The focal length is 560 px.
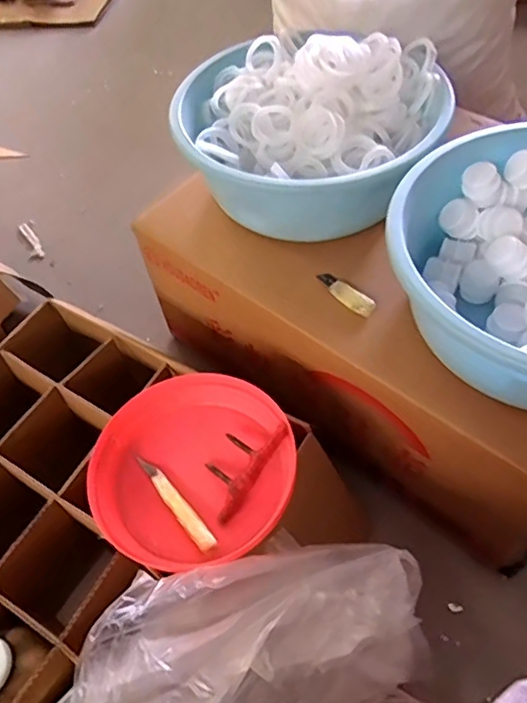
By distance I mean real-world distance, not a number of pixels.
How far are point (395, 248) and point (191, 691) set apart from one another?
45.0 cm

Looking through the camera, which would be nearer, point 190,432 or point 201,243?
point 190,432

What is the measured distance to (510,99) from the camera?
1.31m

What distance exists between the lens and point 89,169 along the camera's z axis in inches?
54.71

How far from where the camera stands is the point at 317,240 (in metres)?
0.76

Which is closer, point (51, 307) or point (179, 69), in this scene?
point (51, 307)

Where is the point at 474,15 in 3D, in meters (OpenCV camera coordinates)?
(0.387, -0.618, 1.031)

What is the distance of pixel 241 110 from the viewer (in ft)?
2.46

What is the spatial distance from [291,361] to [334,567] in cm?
30.1

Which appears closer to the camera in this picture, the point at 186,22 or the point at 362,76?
the point at 362,76

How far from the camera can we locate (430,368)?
62.8 cm

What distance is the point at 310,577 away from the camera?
0.54 m

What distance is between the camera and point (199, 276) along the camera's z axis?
794 millimetres

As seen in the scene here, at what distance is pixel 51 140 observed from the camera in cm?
151.9

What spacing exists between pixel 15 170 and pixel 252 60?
2.357 feet

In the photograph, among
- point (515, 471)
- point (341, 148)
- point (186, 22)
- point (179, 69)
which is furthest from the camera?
point (186, 22)

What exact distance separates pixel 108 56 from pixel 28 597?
1701 mm

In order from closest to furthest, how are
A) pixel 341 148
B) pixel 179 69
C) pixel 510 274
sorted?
pixel 510 274 < pixel 341 148 < pixel 179 69

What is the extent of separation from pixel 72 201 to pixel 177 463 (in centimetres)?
88.8

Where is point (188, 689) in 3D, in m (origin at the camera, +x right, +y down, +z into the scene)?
(-0.064, 0.287, 0.476)

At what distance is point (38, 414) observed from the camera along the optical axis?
2.470ft

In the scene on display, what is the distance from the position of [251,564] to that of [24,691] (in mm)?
253

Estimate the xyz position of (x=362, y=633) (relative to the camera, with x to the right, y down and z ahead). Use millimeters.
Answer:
(90, 256, 509)
